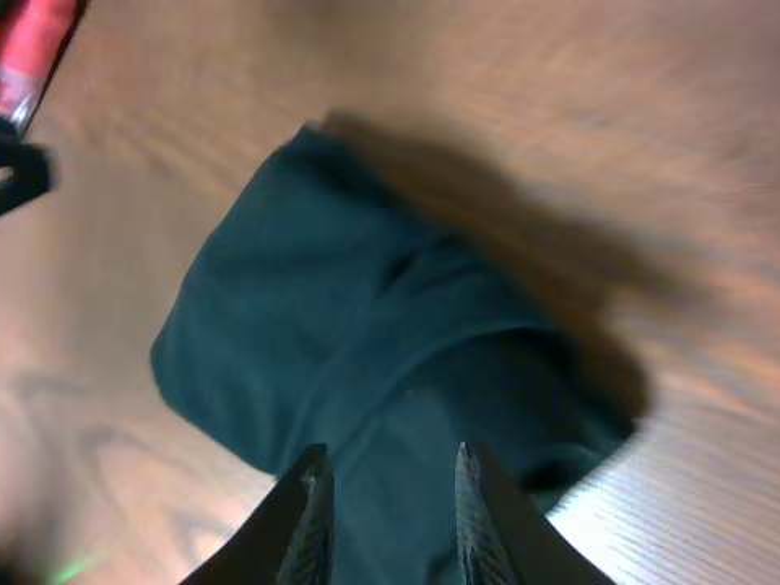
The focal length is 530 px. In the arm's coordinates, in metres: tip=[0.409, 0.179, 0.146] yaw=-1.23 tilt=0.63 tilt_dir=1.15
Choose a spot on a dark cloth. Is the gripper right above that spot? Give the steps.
Dark cloth: pixel (351, 340)
Spot straight below the gripper: (524, 391)
Gap right in the image ≈ -0.067 m
Gap up in the image ≈ 0.014 m
Image right, in the arm's axes = (cos(yaw), sin(yaw)) = (cos(-1.23), sin(-1.23)) = (0.334, -0.942)
Image up, in the arm's axes = (-sin(yaw), cos(yaw)) = (0.942, 0.334)
Move = gap right · image right + gap up · image up = -0.067 · (0.334, -0.942) + 0.014 · (0.942, 0.334) = (-0.009, 0.068) m
Goal = tip + move = (0.409, 0.179) + (-0.009, 0.068) = (0.400, 0.247) m
Distance to move = √((-0.009)² + 0.068²) = 0.069 m
Lined up (within 0.02 m)? 0.069 ≥ 0.02, so no
